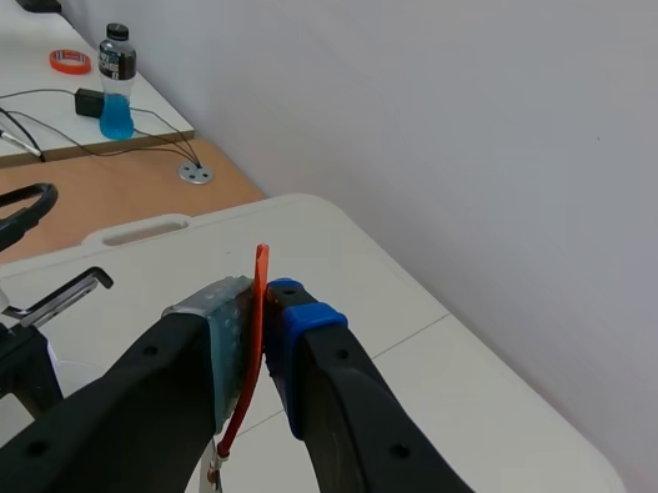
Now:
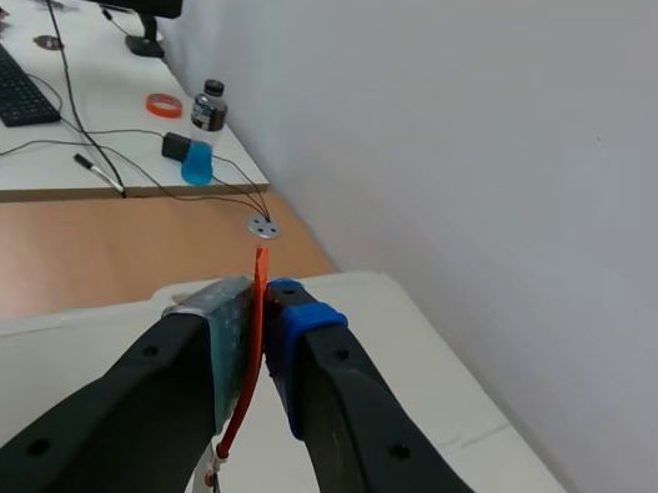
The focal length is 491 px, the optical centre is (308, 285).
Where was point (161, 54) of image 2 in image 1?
[58, 8]
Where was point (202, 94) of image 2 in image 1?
[106, 40]
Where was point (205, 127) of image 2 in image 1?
[115, 76]
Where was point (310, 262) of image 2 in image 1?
[242, 197]
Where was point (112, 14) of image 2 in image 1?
out of view
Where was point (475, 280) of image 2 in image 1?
[404, 188]
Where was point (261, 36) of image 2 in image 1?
out of view
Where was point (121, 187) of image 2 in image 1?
[38, 151]
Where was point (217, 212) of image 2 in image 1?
[145, 164]
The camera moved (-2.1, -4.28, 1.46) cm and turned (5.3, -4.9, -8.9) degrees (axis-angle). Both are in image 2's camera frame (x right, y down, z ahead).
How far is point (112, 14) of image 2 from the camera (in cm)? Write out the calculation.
Match in image 1: out of view, so can't triangulate
Estimated depth ≈ 153.3 cm
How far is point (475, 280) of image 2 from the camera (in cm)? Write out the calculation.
Match in image 1: (404, 188)
Lens distortion: small
Without the rotation = (404, 188) rotated by (-5.3, 4.9, 8.9) degrees = (457, 252)
Shift in y = 252 − 280 = -28 px
Pixels from centre = 252 − 285 = -33 px
Depth = (focal length × move down − pixels from centre × move ahead) / shift = (491 × (-4.28) − (-33) × 1.46) / (-28) = (-2101.48 − (-48.18)) / (-28) = -2053.3 / (-28) = 73.3 cm
